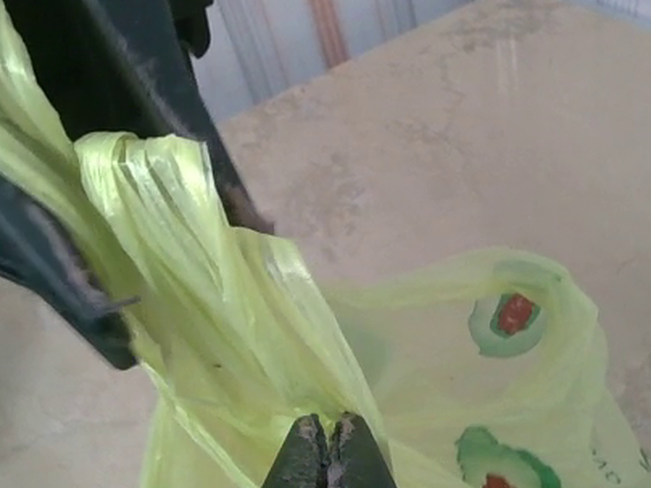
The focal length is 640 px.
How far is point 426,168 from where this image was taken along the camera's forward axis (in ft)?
1.859

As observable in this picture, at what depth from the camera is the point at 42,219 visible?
0.296 ft

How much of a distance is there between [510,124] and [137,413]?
0.402 metres

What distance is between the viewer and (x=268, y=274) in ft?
0.309

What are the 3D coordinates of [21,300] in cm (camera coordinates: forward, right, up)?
(57.5, -27.7, -5.1)

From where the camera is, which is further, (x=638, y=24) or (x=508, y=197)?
(x=638, y=24)

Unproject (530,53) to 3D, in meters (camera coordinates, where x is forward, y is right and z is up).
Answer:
(0.658, 0.214, 0.198)

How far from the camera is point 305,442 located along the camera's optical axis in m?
0.081

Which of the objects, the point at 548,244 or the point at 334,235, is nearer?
the point at 548,244

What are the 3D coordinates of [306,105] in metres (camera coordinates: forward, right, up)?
(0.693, -0.020, 0.152)

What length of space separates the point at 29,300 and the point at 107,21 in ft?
1.747

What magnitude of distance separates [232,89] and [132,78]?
0.708 metres

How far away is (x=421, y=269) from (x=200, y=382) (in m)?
0.386

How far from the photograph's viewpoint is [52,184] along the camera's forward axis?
9.0 cm

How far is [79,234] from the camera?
0.093 metres

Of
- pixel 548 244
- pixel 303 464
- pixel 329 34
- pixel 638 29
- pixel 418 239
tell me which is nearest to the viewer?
pixel 303 464

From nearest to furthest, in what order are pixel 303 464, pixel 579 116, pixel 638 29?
pixel 303 464 < pixel 579 116 < pixel 638 29

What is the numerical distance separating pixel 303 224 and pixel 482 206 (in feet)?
0.497

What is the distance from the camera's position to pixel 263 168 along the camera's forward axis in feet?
2.065

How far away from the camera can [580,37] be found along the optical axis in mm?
658

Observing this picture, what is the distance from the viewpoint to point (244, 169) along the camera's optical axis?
0.636 m

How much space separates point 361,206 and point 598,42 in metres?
0.318

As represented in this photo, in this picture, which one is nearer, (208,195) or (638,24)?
(208,195)
